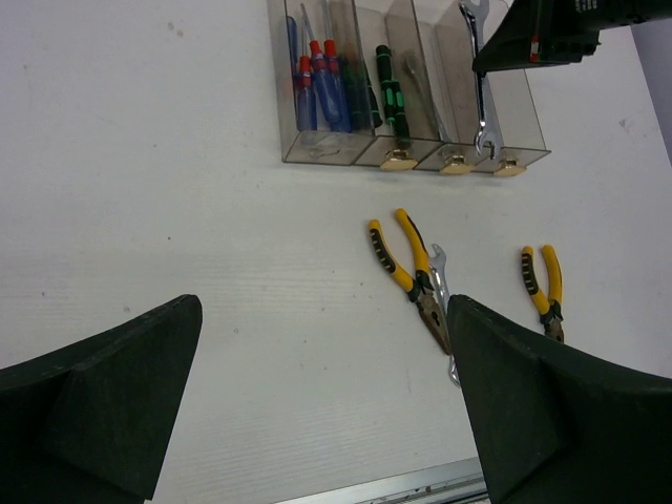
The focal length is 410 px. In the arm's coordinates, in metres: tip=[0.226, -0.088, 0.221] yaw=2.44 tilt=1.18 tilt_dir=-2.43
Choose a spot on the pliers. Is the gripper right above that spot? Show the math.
Pliers: pixel (418, 289)
Where the gripper would land: (238, 341)
Gap right in the image: about 0.181 m
Gap up in the image: about 0.057 m
Image right, in the arm's axes = (cos(yaw), sin(yaw)) = (cos(2.44), sin(2.44)) = (-0.764, 0.645)
Image up, in the arm's axes = (-sin(yaw), cos(yaw)) = (-0.645, -0.764)
Move = gap right * image right + gap up * image up = 0.181 * (-0.764, 0.645) + 0.057 * (-0.645, -0.764) = (-0.175, 0.073) m
New position = tip + move = (0.226, -0.088) + (-0.175, 0.073) = (0.051, -0.015) m
Distance to move = sqrt((-0.175)^2 + 0.073^2) = 0.190 m
Lined up (within 0.02 m)? 0.190 >= 0.02, so no
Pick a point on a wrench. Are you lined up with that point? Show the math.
Wrench: pixel (488, 133)
Where the gripper would land: (238, 341)
Gap right in the image: about 0.260 m
Gap up in the image: about 0.236 m
Image right, in the arm's axes = (cos(yaw), sin(yaw)) = (cos(2.44), sin(2.44)) = (-0.764, 0.645)
Image up, in the arm's axes = (-sin(yaw), cos(yaw)) = (-0.645, -0.764)
Move = gap right * image right + gap up * image up = 0.260 * (-0.764, 0.645) + 0.236 * (-0.645, -0.764) = (-0.351, -0.013) m
New position = tip + move = (0.226, -0.088) + (-0.351, -0.013) = (-0.125, -0.101) m
Distance to move = sqrt((-0.351)^2 + (-0.013)^2) = 0.351 m
Lined up (within 0.02 m)? 0.351 >= 0.02, so no
